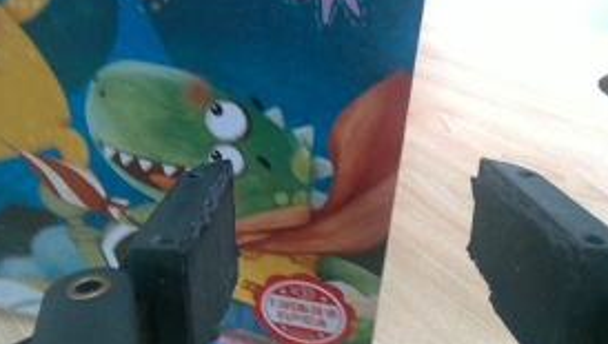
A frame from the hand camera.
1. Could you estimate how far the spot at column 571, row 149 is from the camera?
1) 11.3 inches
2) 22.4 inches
1) 11.3 inches
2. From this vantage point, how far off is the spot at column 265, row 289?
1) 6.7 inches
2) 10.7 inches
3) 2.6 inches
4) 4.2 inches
1) 6.7 inches
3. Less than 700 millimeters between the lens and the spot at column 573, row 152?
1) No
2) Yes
2) Yes
